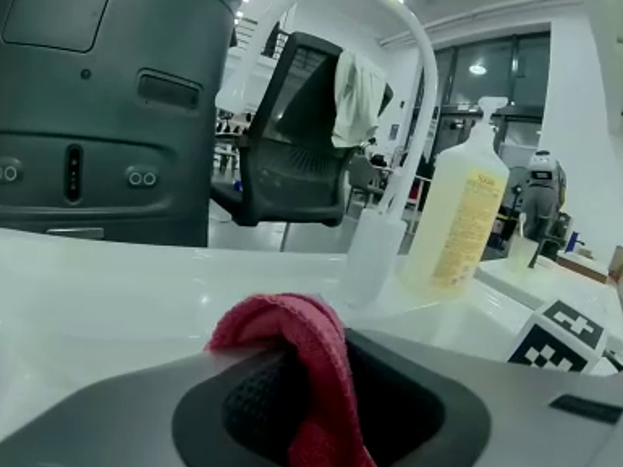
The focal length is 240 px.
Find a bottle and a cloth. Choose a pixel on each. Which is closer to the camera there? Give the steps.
Bottle: at (471, 176), depth ≈ 29.7 cm
Cloth: at (360, 84), depth ≈ 68.0 cm
Depths: 29.7 < 68.0
Answer: bottle
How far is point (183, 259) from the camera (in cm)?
25.2
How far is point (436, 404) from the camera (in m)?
0.053
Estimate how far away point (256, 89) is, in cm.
445.5
